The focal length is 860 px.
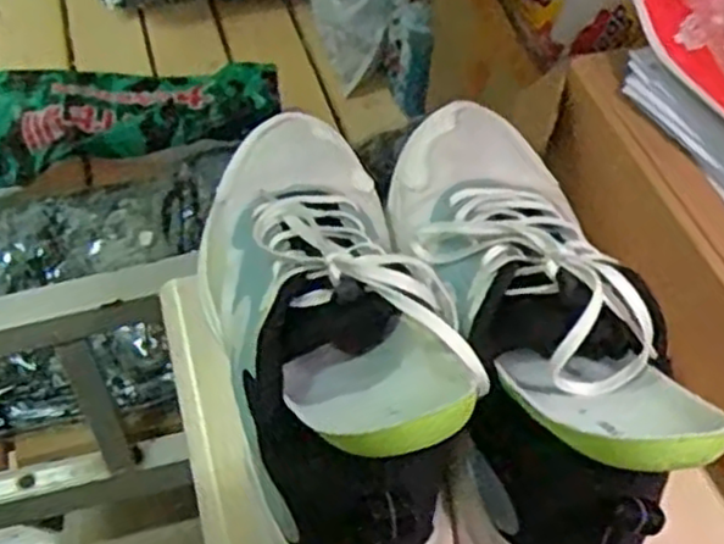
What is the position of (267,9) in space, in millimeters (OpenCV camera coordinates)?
(-137, -380, 1244)

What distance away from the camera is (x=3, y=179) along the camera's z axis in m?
0.952

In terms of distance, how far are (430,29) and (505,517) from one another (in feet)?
2.309

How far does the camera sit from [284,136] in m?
0.480

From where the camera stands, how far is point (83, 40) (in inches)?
47.48

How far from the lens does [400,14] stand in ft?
3.372

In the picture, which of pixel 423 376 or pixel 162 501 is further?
pixel 162 501

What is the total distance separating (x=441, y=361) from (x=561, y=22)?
0.517 metres

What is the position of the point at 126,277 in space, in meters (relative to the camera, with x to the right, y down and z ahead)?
(-0.162, 0.004, 0.586)

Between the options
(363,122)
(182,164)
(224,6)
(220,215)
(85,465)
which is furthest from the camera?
(224,6)

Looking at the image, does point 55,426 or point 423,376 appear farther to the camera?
point 55,426

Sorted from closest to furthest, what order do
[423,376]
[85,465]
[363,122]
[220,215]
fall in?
[423,376] < [220,215] < [85,465] < [363,122]

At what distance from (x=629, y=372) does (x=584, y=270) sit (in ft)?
0.157

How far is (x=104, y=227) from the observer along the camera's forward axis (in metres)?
0.897

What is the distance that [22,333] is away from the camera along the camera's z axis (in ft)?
1.912

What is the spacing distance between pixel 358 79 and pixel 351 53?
0.114ft

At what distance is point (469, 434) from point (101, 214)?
665 millimetres

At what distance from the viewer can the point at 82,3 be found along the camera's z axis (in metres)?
1.223

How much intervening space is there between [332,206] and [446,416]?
0.182 metres

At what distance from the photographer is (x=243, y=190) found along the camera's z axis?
460mm

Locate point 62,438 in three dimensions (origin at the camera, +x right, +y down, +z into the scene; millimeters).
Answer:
(-274, 152, 778)

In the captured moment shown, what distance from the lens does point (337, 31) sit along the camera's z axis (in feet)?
3.643
